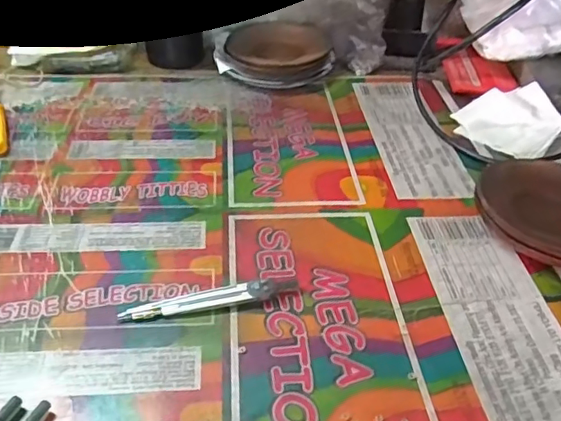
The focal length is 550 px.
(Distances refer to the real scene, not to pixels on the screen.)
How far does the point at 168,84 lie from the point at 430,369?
1.327 ft

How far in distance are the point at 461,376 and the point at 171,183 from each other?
0.260m

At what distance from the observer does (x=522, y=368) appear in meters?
0.322

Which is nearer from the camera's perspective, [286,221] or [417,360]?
[417,360]

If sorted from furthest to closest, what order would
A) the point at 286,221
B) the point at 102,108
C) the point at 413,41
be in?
the point at 413,41 > the point at 102,108 > the point at 286,221

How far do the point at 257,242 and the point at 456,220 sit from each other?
156 mm

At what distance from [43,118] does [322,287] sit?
1.057ft

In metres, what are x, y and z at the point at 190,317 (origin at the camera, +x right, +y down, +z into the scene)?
(-0.056, 0.066, 0.339)

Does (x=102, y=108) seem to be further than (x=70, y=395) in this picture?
Yes

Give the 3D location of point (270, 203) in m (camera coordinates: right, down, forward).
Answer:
(-0.008, -0.006, 0.432)

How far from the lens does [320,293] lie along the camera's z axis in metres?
0.360

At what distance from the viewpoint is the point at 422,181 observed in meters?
0.467

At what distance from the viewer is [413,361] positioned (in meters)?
0.322

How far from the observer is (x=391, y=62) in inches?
25.02

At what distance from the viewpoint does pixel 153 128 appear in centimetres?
50.9

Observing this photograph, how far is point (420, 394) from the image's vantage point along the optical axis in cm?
30.3

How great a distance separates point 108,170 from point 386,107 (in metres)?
0.283

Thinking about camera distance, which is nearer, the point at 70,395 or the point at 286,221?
the point at 70,395

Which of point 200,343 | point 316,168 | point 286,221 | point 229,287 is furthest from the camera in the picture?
point 316,168

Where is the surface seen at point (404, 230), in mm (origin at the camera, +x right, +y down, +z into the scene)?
(93, 15, 414)

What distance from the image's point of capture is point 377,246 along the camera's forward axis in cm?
39.8

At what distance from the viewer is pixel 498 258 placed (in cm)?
39.5

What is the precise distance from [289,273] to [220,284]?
4.8cm
